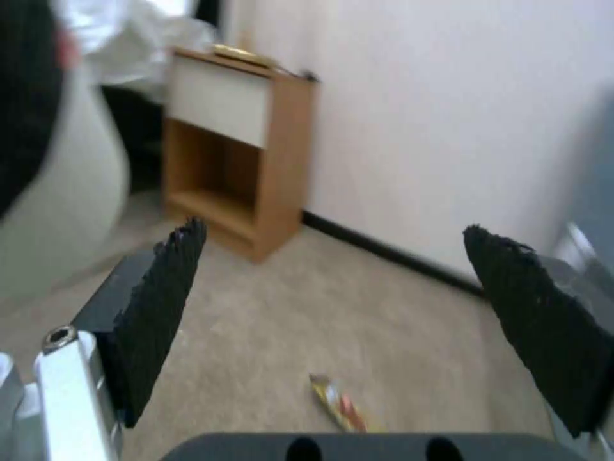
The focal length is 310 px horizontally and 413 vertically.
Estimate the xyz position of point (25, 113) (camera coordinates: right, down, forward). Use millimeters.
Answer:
(-219, -70, 241)

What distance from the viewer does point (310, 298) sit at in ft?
2.990

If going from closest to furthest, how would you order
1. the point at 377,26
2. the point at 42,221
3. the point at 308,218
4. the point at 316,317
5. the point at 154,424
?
the point at 42,221
the point at 154,424
the point at 316,317
the point at 377,26
the point at 308,218

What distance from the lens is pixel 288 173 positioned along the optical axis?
1.091 m

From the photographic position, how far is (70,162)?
0.921 feet

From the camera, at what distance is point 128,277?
0.084 m

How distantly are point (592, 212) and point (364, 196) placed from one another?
2.143 feet

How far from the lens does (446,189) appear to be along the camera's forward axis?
1074mm

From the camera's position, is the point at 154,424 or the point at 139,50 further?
the point at 139,50

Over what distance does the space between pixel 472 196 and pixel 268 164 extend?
684 millimetres

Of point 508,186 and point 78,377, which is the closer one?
point 78,377

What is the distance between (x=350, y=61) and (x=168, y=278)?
115.7cm

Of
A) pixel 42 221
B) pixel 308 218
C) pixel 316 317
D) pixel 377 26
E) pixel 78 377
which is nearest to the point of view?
pixel 78 377

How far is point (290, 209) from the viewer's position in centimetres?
117.6

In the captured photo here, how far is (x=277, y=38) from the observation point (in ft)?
4.006

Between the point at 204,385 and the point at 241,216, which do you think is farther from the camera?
the point at 241,216

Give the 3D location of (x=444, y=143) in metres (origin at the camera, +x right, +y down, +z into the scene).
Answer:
(0.465, -0.229, 1.052)

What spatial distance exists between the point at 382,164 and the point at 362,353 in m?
0.583

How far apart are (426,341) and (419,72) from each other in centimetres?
66.2

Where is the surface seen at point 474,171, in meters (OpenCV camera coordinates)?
(0.556, -0.153, 1.031)

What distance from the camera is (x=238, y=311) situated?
2.655 ft

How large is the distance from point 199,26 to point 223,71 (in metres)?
0.495

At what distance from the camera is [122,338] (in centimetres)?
7.2
